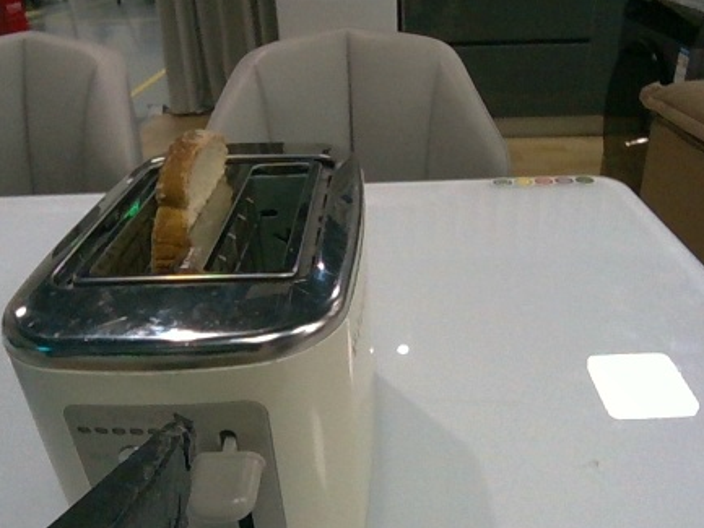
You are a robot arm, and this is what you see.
Input: Give me the range from the camera to the bread seen at <189, 192>. No need to be exact. Tell me briefly.
Output: 331 mm or so.
Input: Length of the straight line joining the spot at pixel <303, 176> and the bread seen at <189, 192>? No need to be exact. Tell me briefly.
Output: Just about 108 mm.
Input: Which one is deeper in the image, the spot at pixel <303, 176> or the spot at pixel <260, 517>? Tell me briefly.
Output: The spot at pixel <303, 176>, I'd say.
Input: Depth estimate for the spot at pixel <405, 56>, please. No need to be exact. Answer in a sentence.
Output: It's roughly 1026 mm from the lens.
